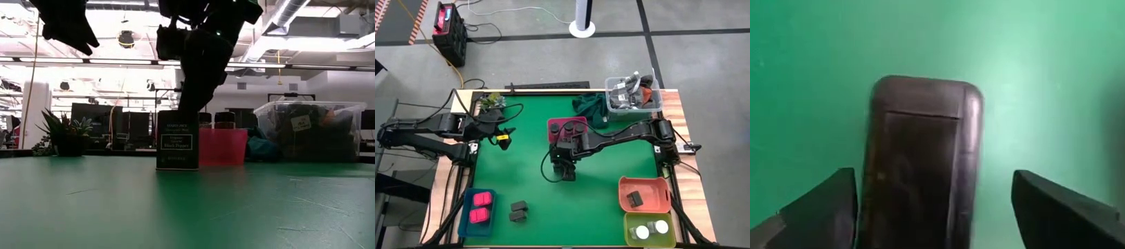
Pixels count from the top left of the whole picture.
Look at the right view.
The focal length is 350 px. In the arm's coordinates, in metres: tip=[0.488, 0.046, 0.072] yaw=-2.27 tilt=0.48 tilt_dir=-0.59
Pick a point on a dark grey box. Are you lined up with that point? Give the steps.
Dark grey box: pixel (919, 181)
Where the gripper would land: (936, 182)
Error right in the image ≈ -0.005 m
Error up in the image ≈ 0.001 m
Image right, in the arm's axes = (cos(yaw), sin(yaw)) = (cos(-2.27), sin(-2.27)) = (-0.644, -0.765)
Image up, in the arm's axes = (-sin(yaw), cos(yaw)) = (0.765, -0.644)
Move = error right × image right + error up × image up = -0.005 × (-0.644, -0.765) + 0.001 × (0.765, -0.644) = (0.004, 0.003) m
New position = tip + move = (0.488, 0.046) + (0.004, 0.003) = (0.492, 0.049) m
Length of the move = √(0.004² + 0.003²) = 0.005 m
Lined up (within 0.02 m)? 0.005 < 0.02, so yes
